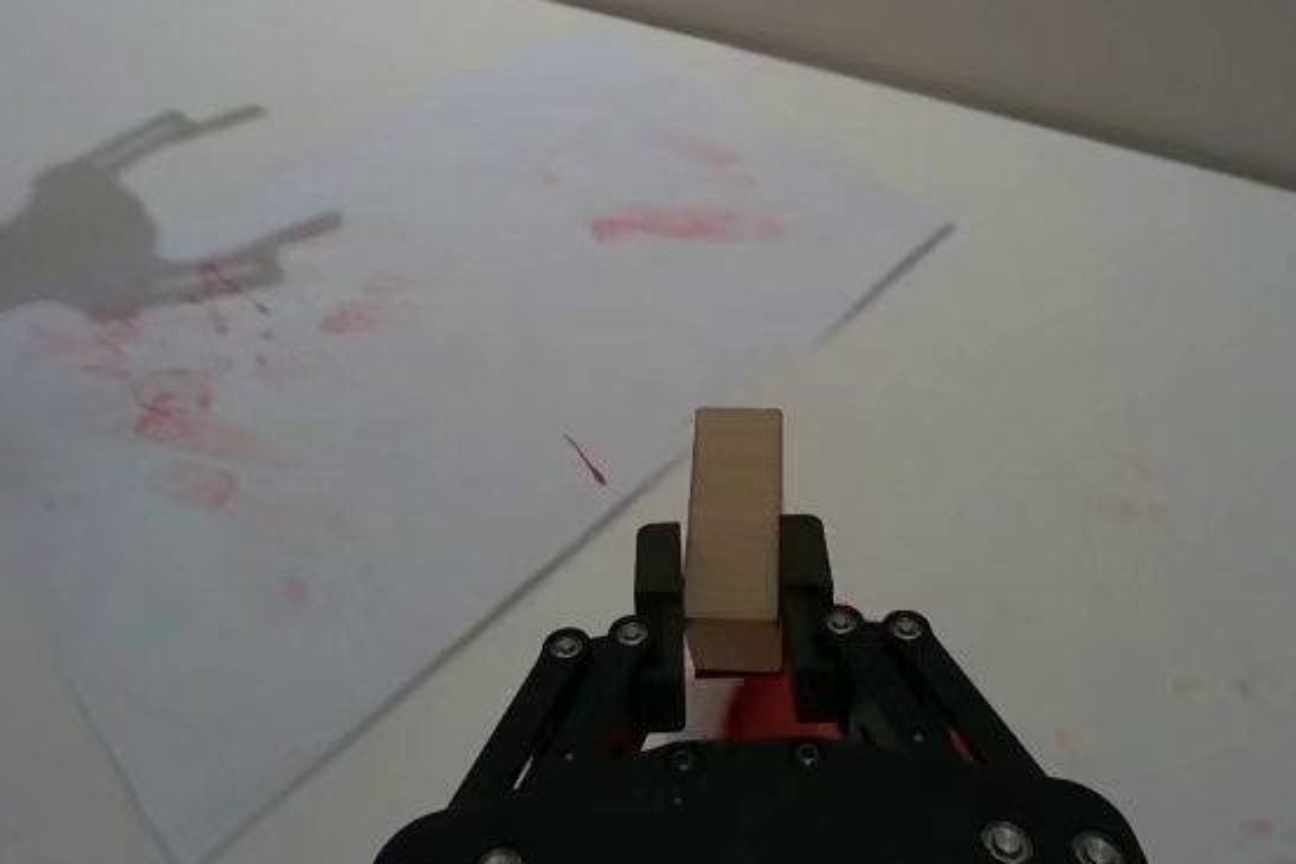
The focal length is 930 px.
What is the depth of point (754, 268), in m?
0.336
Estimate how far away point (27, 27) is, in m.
0.429
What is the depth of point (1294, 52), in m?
0.344
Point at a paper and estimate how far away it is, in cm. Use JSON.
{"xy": [287, 484], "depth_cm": 26.4}
